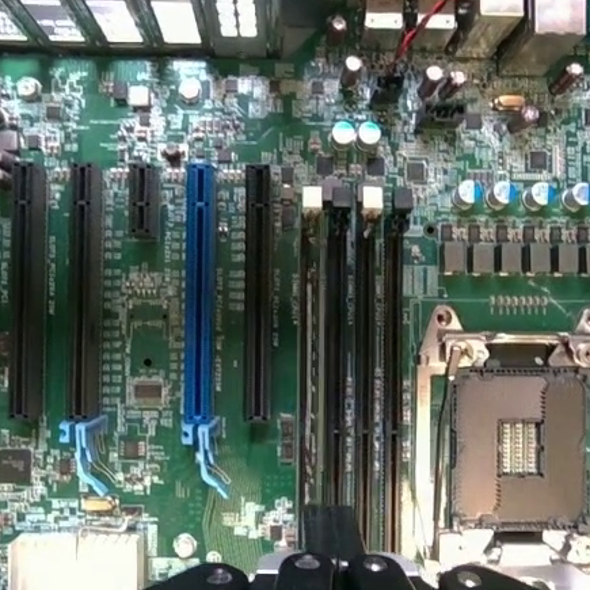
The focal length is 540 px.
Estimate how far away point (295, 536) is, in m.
0.192
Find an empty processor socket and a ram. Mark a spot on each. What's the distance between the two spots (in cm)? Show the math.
Empty processor socket: pixel (522, 442), depth ≈ 19.4 cm
Ram: pixel (318, 381), depth ≈ 19.2 cm
Difference across the image ≈ 7.9 cm
Depth difference = 19.4 - 19.2 = 0.2 cm
Distance = √(difference across the image² + depth difference²) = √(7.9² + 0.2²) = 7.9 cm
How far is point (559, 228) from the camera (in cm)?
19.7
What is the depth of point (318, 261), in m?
0.193
